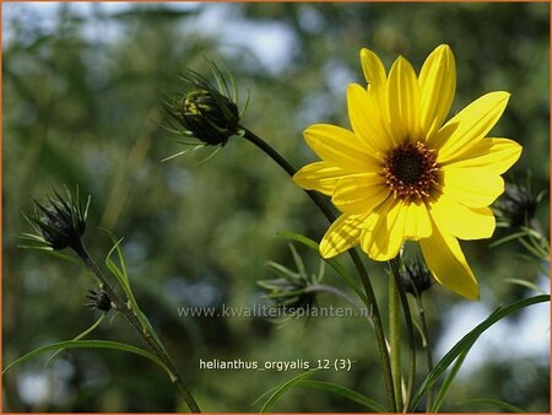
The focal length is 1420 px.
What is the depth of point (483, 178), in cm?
32.9
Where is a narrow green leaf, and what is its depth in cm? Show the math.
Location: (330, 263)
Edges: (285, 231), (369, 303)
Apparent span = √((369 - 285)² + (303 - 231)²) = 111 px
True span ≈ 2.6 cm
Distance from the camera = focal length × true span / apparent span = 1420 × 2.6 / 111 = 33.3 cm
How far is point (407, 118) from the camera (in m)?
0.34
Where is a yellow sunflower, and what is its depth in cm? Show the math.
Location: (411, 167)
Edges: (399, 57), (440, 283)
Apparent span = √((440 - 399)² + (283 - 57)²) = 230 px
True span ≈ 5.4 cm
Distance from the camera = focal length × true span / apparent span = 1420 × 5.4 / 230 = 33.3 cm
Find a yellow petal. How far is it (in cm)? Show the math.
Location: (437, 89)
Edges: (429, 138), (443, 44)
Apparent span = √((443 - 429)² + (138 - 44)²) = 95 px
True span ≈ 2.2 cm
Distance from the camera = focal length × true span / apparent span = 1420 × 2.2 / 95 = 32.9 cm
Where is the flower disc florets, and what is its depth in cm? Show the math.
Location: (411, 171)
Edges: (409, 143), (412, 198)
Apparent span = √((412 - 409)² + (198 - 143)²) = 55 px
True span ≈ 1.3 cm
Distance from the camera = focal length × true span / apparent span = 1420 × 1.3 / 55 = 33.6 cm
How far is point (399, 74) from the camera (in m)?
0.33
